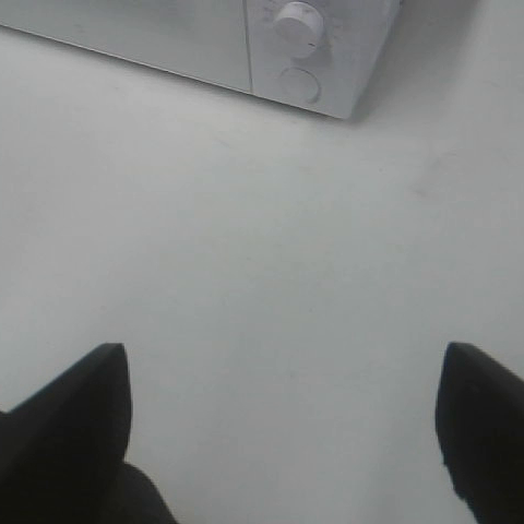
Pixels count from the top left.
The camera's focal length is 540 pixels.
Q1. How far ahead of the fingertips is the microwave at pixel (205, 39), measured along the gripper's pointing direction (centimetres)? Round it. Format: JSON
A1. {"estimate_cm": 39}

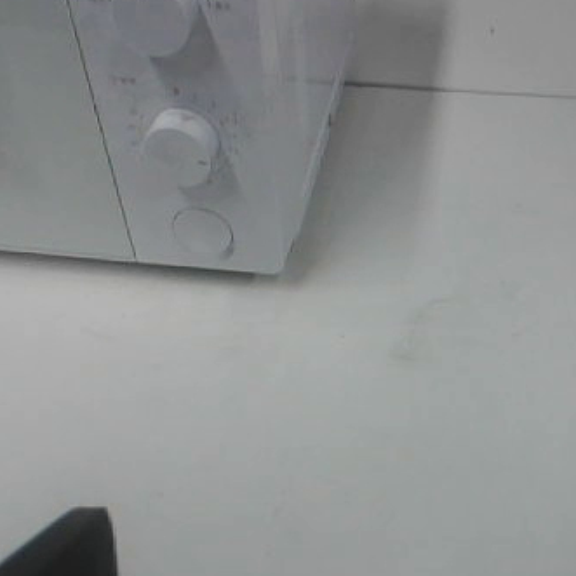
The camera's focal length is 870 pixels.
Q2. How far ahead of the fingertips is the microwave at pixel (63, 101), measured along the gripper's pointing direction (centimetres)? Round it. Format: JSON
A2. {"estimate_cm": 38}

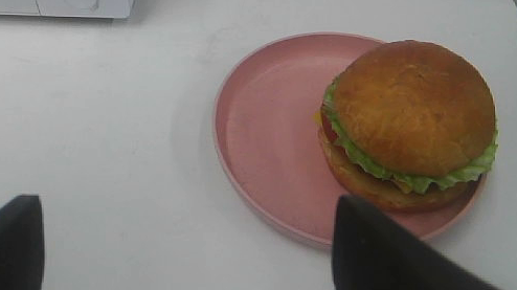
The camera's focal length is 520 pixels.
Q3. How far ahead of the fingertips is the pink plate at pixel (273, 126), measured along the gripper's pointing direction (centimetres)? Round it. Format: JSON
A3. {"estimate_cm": 30}

